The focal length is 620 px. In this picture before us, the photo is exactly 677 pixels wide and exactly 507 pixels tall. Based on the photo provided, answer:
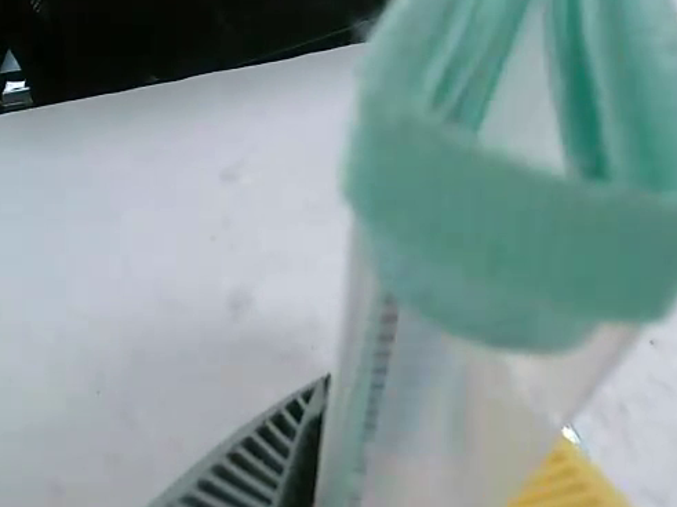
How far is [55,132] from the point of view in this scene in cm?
40.8

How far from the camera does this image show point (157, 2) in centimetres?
56.2

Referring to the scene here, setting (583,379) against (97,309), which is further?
(97,309)

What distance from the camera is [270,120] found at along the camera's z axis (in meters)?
0.412

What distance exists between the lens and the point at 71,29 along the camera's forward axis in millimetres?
575

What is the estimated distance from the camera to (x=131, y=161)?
0.385 meters

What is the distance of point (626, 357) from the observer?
0.273m

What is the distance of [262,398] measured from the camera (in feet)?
0.877

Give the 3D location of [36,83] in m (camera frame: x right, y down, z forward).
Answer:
(-0.288, -0.162, 0.623)

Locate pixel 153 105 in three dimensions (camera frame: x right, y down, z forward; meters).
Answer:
(-0.122, -0.098, 0.427)

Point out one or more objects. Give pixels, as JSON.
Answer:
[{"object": "clear plastic pouch", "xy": [417, 360]}]

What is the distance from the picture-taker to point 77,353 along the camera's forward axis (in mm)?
289

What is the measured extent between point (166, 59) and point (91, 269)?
339mm

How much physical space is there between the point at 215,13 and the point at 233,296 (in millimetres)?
367

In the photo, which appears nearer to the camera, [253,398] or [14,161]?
[253,398]

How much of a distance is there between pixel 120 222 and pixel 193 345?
99 millimetres

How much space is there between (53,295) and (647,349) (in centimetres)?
28.4

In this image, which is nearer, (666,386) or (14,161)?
(666,386)
